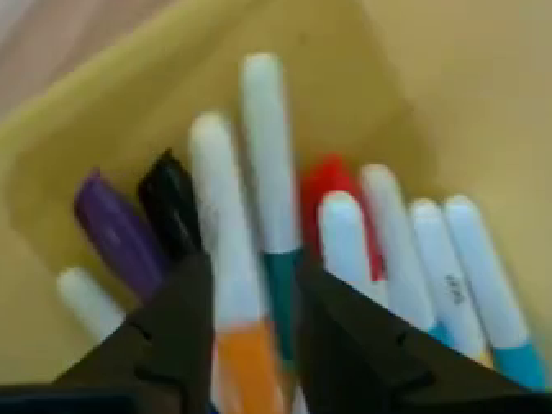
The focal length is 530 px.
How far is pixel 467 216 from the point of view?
157 mm

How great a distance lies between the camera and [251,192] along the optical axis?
0.139 meters

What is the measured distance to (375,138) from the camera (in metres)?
0.151

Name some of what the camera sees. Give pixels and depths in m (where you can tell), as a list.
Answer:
- orange band (244,370)
- yellow tray (500,69): 0.153 m

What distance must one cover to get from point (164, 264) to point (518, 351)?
0.366 ft

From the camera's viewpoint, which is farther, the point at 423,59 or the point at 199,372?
the point at 423,59

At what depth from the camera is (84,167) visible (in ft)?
0.441

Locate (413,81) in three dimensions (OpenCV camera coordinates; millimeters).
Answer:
(37, -34, 148)

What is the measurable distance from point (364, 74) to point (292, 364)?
0.079 metres

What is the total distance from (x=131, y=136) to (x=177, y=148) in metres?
0.012

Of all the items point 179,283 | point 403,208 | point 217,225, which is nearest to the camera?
point 179,283

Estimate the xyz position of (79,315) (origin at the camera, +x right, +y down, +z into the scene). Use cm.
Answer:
(-5.4, 3.0, 14.1)

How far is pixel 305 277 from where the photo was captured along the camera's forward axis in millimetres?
97

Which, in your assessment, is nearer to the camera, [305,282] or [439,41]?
[305,282]

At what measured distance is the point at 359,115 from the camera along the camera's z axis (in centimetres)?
14.8

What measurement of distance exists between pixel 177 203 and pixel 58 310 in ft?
0.160

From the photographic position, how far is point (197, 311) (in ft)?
0.263

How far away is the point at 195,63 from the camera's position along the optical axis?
0.133 meters
